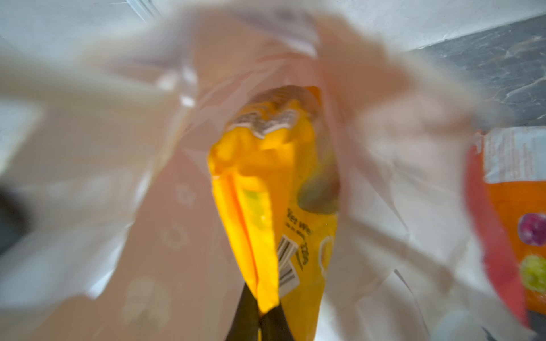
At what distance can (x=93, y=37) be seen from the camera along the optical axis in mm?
466

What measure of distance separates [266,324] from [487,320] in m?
0.158

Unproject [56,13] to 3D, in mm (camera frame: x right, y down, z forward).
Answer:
(-453, -326, 421)

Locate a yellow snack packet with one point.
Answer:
(266,189)

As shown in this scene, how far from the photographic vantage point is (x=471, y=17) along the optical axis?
0.270 m

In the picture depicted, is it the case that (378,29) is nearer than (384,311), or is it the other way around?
(384,311)

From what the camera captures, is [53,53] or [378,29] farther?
[53,53]

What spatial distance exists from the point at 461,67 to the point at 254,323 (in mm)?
346

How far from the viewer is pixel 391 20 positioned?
0.311 metres

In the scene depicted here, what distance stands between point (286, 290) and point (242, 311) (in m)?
0.017

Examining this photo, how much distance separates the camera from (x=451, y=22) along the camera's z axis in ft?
0.925

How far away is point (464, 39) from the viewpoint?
257mm

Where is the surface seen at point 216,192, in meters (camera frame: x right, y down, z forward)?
(-0.017, 0.008, 0.073)

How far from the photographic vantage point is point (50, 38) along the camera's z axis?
0.418 metres

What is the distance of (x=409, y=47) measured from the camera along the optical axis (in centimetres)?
31.1

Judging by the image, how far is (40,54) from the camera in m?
0.409

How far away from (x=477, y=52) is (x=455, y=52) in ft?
0.072
